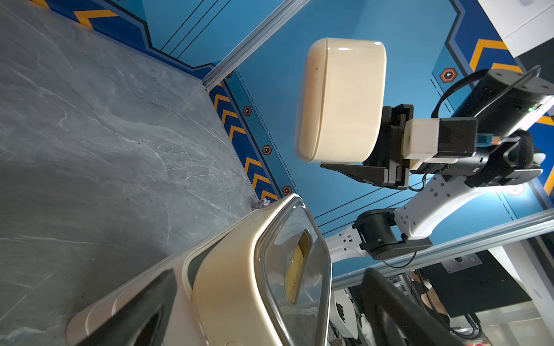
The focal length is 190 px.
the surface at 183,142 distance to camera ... 0.595 metres
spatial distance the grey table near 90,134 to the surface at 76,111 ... 0.050 metres
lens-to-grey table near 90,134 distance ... 0.382 metres
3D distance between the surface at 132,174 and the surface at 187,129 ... 0.263 metres
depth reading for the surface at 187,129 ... 0.642 metres
